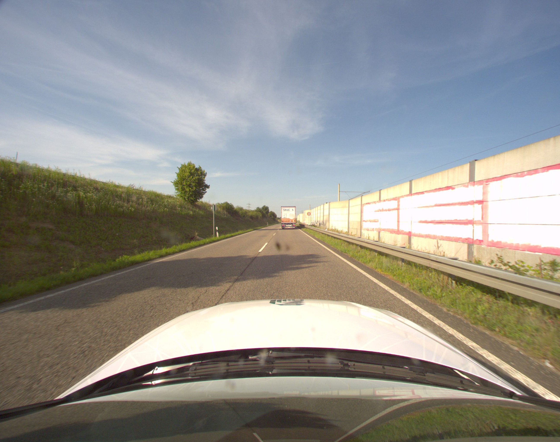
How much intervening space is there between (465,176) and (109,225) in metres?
19.1

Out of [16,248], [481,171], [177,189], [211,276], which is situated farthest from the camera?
[177,189]

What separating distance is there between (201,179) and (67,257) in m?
22.9

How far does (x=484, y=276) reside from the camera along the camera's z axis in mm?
3533

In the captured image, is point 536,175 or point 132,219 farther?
point 132,219

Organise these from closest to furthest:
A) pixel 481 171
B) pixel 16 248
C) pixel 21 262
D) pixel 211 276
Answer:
pixel 211 276 < pixel 21 262 < pixel 16 248 < pixel 481 171

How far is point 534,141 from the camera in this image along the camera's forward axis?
7.77m

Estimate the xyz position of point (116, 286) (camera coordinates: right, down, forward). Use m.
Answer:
(-4.05, 1.58, 5.06)

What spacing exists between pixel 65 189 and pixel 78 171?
1.71 metres

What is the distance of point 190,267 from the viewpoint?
693cm

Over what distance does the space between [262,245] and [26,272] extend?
31.2 ft

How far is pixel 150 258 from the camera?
8278mm

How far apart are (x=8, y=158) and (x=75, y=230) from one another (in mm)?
6905

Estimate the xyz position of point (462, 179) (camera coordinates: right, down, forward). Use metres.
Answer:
(9.27, -2.08, 10.88)

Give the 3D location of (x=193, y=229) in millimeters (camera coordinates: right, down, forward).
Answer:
(-8725, 916, 20202)

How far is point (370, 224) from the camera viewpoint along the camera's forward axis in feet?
74.4

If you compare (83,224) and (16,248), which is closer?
(16,248)

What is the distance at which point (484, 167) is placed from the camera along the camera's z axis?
381 inches

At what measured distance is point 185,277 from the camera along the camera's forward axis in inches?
222

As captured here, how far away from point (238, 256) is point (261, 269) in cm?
277

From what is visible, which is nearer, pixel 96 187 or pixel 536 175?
pixel 536 175

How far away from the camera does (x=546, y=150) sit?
7387 mm

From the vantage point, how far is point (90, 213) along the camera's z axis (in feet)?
38.3
